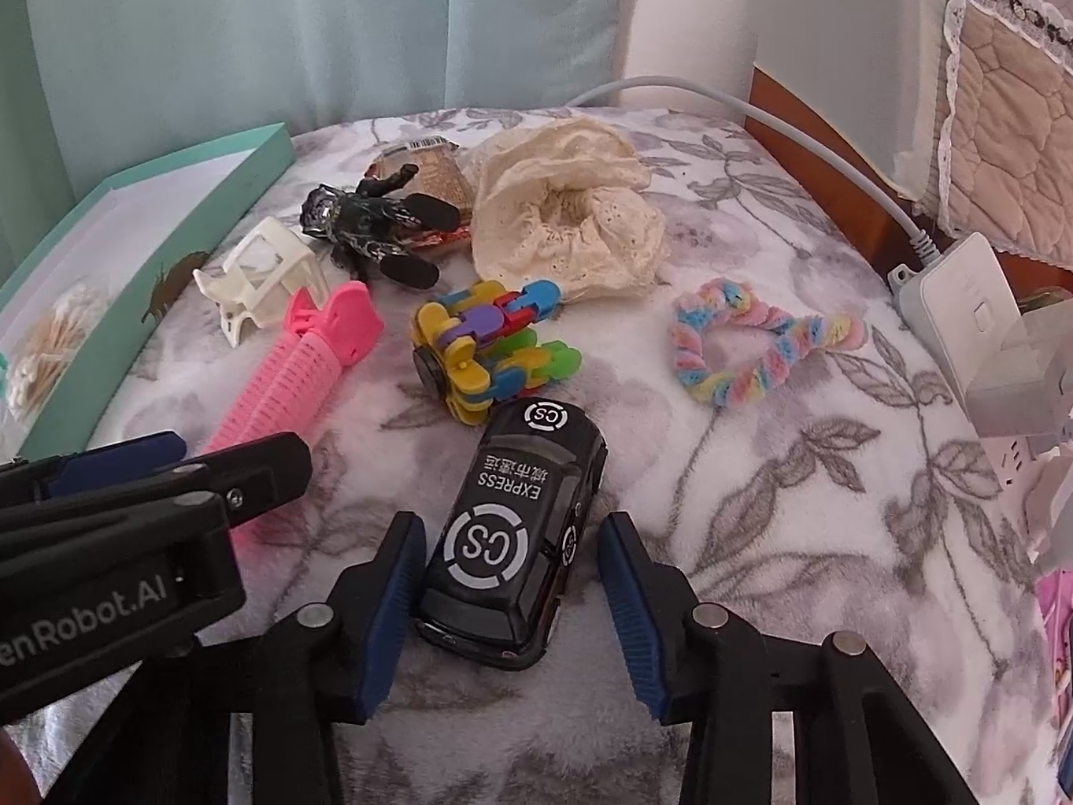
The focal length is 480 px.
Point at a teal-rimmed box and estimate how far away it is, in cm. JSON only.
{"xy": [184, 198], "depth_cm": 29.0}
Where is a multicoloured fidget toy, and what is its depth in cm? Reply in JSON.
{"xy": [478, 355], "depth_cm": 13.6}
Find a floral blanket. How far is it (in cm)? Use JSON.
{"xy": [841, 501], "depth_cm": 12.0}
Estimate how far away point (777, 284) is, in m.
0.183
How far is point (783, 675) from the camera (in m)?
0.062
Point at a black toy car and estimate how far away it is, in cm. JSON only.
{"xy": [495, 579], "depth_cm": 9.6}
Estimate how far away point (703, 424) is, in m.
0.142
